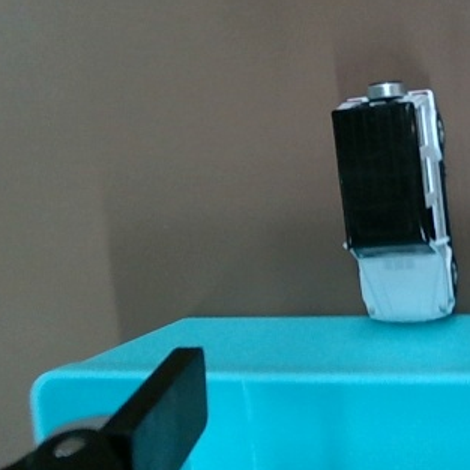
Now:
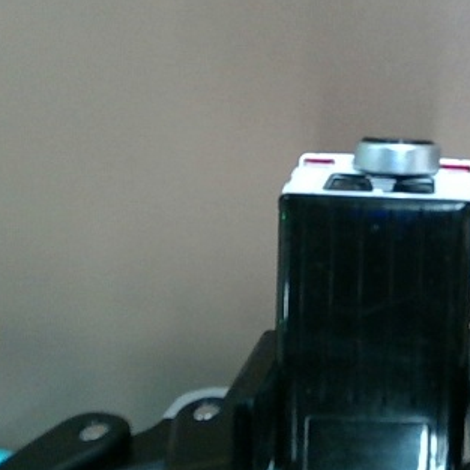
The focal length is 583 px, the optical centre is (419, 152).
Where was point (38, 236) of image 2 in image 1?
[166, 146]
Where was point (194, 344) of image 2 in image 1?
[315, 218]
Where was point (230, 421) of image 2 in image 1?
on the gripper
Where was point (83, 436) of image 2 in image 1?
on the gripper
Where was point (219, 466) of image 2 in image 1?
on the gripper
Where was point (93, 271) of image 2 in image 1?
[218, 168]
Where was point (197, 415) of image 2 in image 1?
on the gripper
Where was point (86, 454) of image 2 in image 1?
on the gripper
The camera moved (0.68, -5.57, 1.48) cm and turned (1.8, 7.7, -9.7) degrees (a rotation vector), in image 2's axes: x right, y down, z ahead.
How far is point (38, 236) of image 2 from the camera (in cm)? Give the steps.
In image 1: (166, 146)
Lens distortion: too large to triangulate
Estimated depth ≈ 25.4 cm
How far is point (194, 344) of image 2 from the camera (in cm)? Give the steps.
In image 1: (315, 218)
Lens distortion: small
With the camera's turn undone = (315, 218) rotated by (-1.8, -7.7, 9.7) degrees = (220, 213)
Shift in y = 213 - 344 = -131 px
Pixels from centre = 213 - 152 = 61 px
Depth = (focal length × move down - pixels from centre × move ahead) / shift = (583 × (-5.57) - 61 × 1.48) / (-131) = (-3247.31 - 90.28) / (-131) = -3337.59 / (-131) = 25.5 cm
